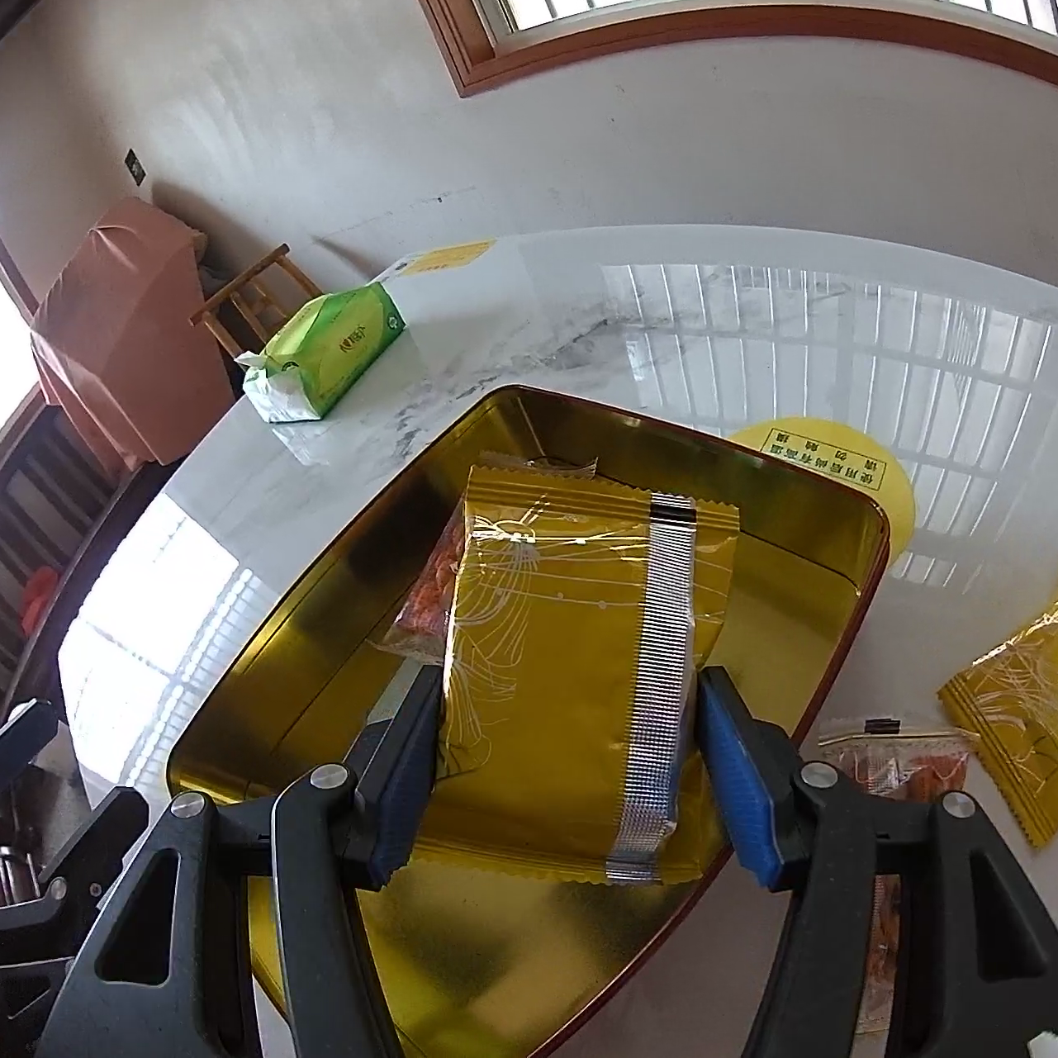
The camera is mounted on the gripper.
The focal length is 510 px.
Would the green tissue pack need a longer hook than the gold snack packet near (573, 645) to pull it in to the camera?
Yes
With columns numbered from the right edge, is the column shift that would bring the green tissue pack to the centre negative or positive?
Negative
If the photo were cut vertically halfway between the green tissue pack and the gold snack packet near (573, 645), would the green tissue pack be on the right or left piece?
Left
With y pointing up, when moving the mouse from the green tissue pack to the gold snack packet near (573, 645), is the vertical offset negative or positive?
Negative
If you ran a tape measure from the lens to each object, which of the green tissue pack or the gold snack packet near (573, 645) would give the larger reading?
The green tissue pack
